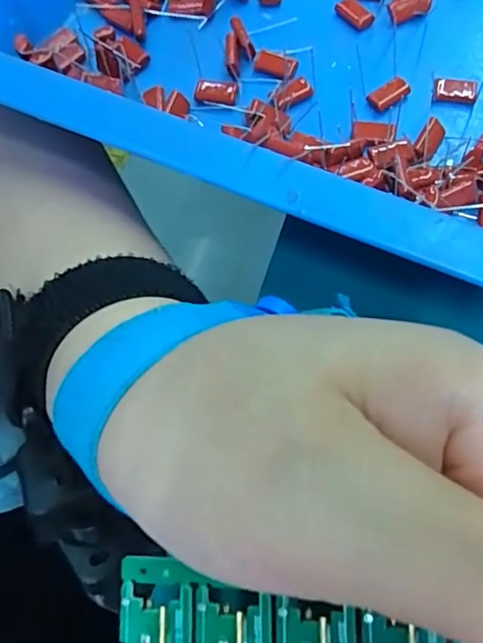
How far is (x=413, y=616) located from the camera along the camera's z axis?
3.68 inches

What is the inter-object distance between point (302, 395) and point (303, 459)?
0.011 metres

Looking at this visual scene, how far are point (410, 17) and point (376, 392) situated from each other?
7.28 inches

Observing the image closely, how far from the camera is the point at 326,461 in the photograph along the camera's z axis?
94mm

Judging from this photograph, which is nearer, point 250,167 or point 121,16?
point 250,167

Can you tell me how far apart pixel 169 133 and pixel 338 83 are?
82mm

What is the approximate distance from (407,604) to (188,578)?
0.048 metres

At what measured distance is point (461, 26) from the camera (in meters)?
0.213

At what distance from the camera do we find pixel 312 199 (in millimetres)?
156

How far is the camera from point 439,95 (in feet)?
0.656

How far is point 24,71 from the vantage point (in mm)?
183

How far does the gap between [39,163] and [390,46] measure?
141 millimetres

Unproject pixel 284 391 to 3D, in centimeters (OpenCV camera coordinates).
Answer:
(0.8, 1.2, 10.0)

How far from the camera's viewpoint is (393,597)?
0.093m

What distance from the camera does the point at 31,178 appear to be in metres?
0.204

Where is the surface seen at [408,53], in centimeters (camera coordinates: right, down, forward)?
(6.8, -10.8, 21.2)

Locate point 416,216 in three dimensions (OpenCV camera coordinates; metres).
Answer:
(0.050, -0.030, 0.151)

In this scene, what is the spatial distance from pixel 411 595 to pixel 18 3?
24.0 centimetres

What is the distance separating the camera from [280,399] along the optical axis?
9.9cm
